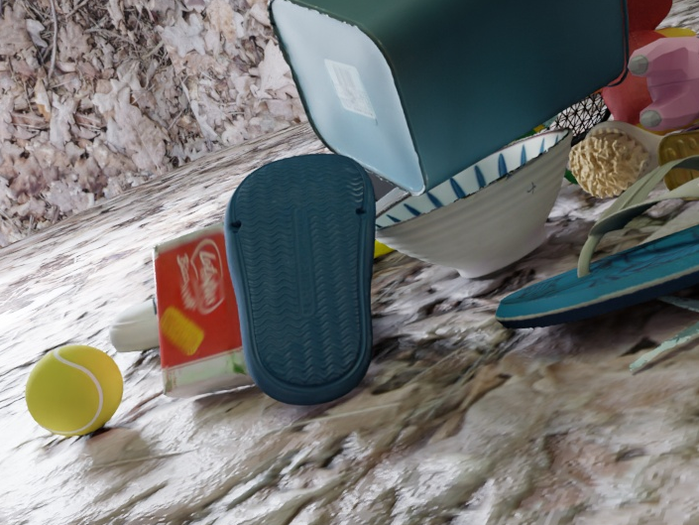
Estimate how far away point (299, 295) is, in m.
0.587
